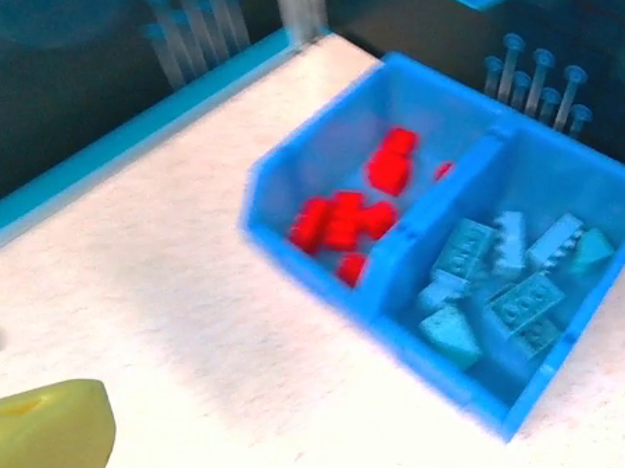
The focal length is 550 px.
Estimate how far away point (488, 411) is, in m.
0.414
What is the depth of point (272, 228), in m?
0.551
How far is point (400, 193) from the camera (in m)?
0.603
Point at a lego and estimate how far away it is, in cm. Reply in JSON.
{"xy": [445, 329], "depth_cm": 47.1}
